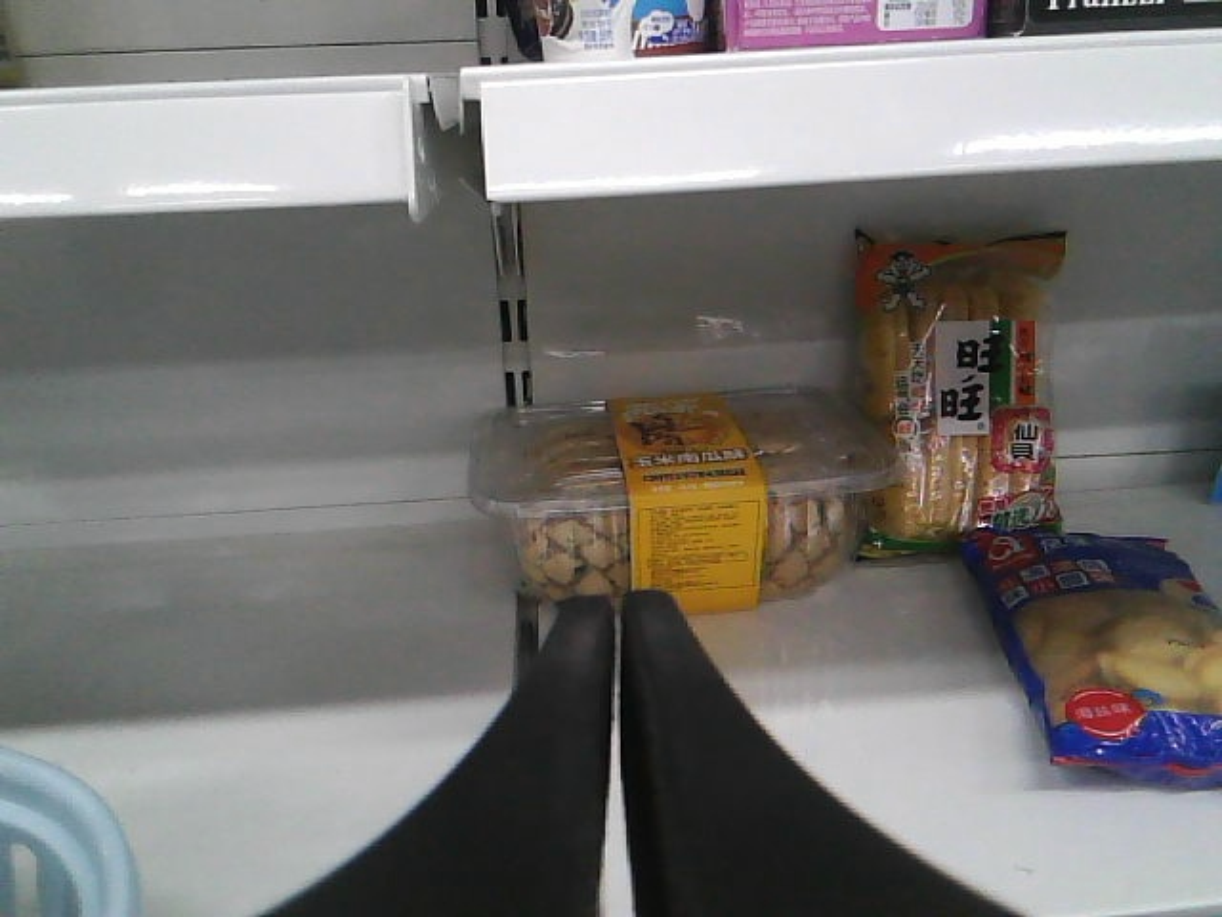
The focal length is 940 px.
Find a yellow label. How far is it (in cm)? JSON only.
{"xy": [697, 488], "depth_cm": 49.8}
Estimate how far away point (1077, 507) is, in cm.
65.6
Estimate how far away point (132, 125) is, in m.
0.238
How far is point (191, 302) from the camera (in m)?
0.611
